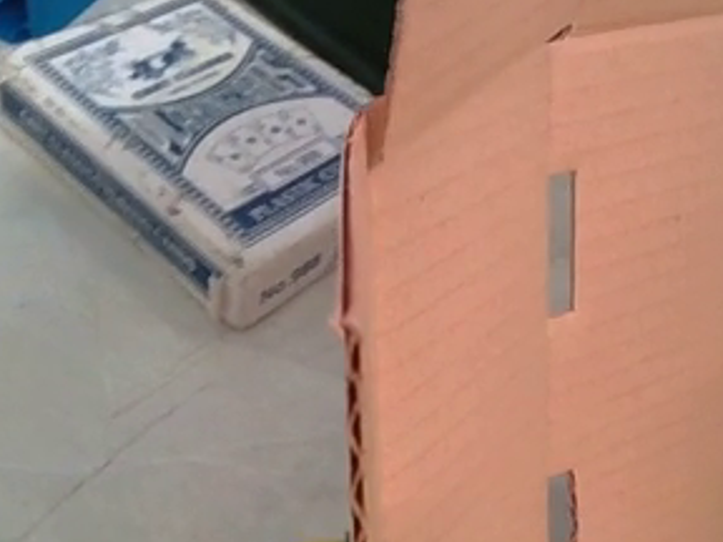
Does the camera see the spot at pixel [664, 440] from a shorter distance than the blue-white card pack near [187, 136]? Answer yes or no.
yes
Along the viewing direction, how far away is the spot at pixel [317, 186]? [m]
0.219 m
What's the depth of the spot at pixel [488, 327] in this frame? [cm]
11.1 cm
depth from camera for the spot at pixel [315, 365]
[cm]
20.9 cm
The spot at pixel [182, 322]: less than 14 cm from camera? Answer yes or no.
no
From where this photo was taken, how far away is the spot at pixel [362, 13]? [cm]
26.5 cm
